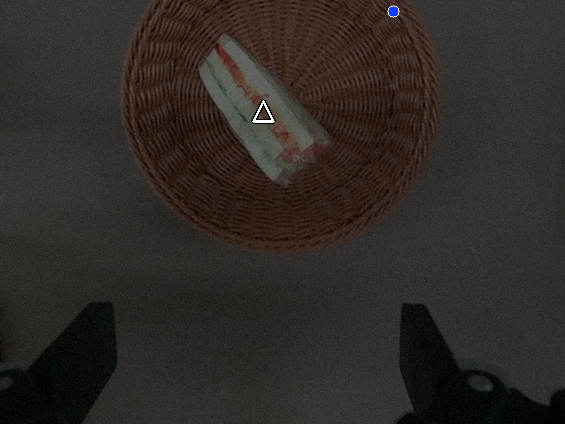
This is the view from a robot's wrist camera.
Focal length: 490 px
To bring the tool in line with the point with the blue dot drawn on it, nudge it right.
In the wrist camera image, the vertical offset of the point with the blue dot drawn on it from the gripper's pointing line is 5 in up.
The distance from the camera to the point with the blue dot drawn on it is 17 in.
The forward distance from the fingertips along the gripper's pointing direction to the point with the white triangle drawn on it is 10 in.
